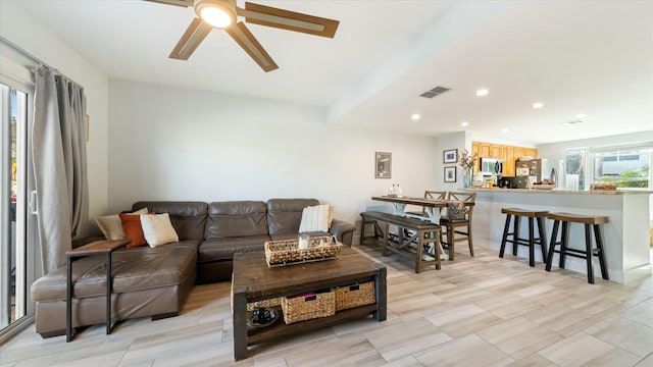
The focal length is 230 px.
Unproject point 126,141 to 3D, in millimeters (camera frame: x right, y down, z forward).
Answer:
(-2803, -592, 3230)

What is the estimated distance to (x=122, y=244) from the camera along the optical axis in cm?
189

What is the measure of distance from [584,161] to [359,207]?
6280 millimetres

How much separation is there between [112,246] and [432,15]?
3.15 metres

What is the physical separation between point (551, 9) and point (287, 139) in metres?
3.35

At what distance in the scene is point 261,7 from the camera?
1.34m

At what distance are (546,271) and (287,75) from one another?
4.27 m

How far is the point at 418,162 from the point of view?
5.29 m

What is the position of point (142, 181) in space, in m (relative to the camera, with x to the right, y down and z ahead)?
(-2.63, -0.02, 3.30)

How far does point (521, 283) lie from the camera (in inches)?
105

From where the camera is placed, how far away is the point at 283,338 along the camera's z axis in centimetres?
174

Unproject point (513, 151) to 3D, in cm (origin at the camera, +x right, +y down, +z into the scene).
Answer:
(510, -88, 629)

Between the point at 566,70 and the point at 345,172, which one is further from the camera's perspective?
the point at 345,172

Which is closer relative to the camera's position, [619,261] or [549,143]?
[619,261]

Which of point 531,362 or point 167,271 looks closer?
point 531,362

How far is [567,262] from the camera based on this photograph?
10.3ft

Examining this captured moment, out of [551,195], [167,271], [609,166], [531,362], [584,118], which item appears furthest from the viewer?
[609,166]

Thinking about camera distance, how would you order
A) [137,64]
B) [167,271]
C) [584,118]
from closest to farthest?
1. [167,271]
2. [137,64]
3. [584,118]

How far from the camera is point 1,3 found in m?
1.74

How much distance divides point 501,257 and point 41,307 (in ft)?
16.9

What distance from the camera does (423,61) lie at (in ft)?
6.90

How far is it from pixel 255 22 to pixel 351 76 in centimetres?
182

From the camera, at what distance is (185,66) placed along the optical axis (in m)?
2.82
